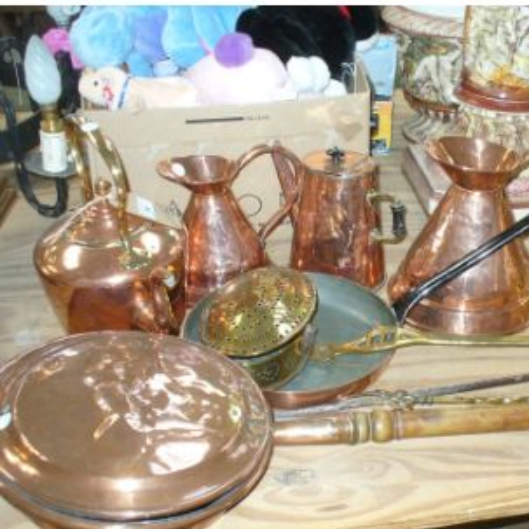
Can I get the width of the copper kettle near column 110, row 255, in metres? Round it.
0.2 m
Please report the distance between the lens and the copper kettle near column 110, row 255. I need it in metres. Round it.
1.6 m
